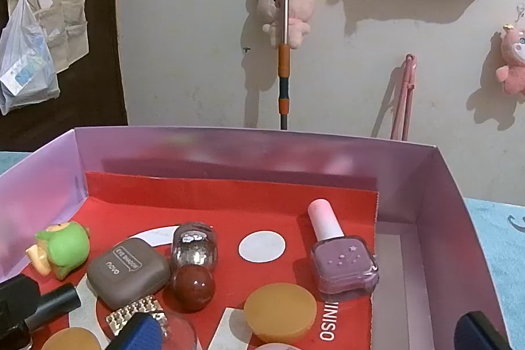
If you edit the photo so the mauve nail polish bottle at pixel [342, 262] and the green-yellow toy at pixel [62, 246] trade places, would the green-yellow toy then be on the right or left of the mauve nail polish bottle at pixel [342, 262]?
right
Starting at the mauve nail polish bottle at pixel [342, 262] in the picture, which direction, left or right, leads horizontally to the green-yellow toy?
left
